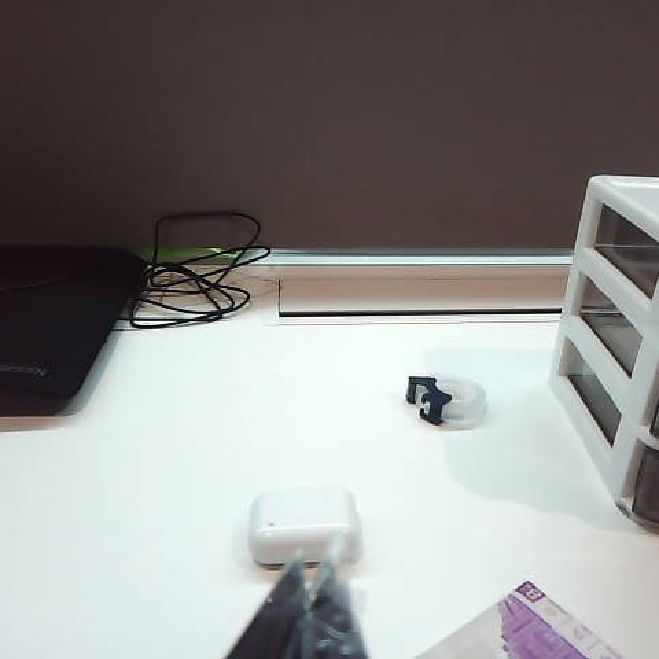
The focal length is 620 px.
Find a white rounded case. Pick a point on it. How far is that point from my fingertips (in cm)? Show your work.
Where the fingertips would meet: pixel (311, 581), depth ≈ 9.5 cm
White rounded case: pixel (304, 525), depth ≈ 30.3 cm
Ahead = object depth - fingertip depth = 30.3 - 9.5 = 20.8 cm
Right of the fingertips ≈ -2.4 cm
Down from the fingertips ≈ 5.6 cm
Straight-line distance = sqrt(ahead^2 + right^2 + down^2) = sqrt(20.8^2 + (-2.4)^2 + 5.6^2) = 21.7 cm
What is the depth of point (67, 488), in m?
0.348
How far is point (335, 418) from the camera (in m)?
0.422
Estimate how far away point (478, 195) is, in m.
0.642
